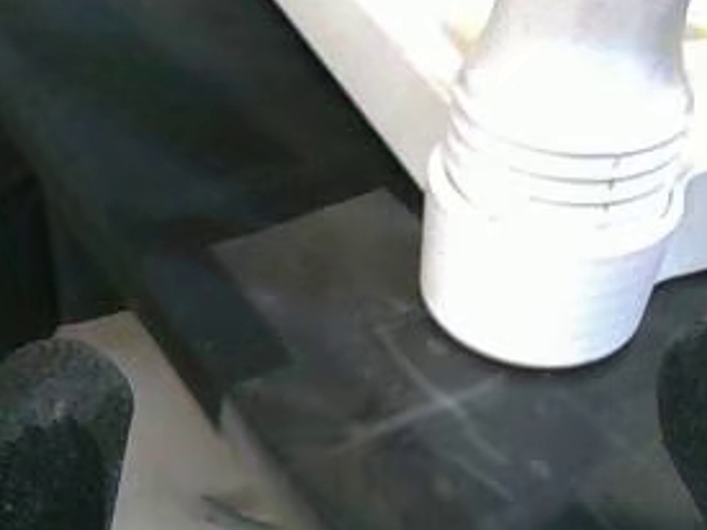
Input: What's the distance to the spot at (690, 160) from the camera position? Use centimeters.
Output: 25.6
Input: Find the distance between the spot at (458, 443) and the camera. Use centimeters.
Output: 23.4
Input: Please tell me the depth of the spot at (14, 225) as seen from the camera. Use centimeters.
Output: 92.1
